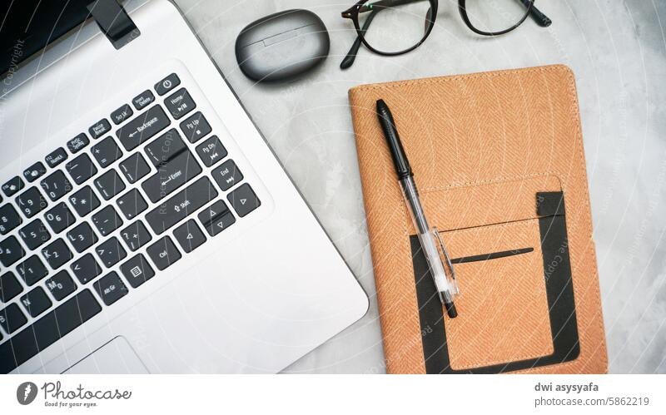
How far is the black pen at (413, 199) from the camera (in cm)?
36.6
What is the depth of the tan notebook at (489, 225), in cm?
37.5
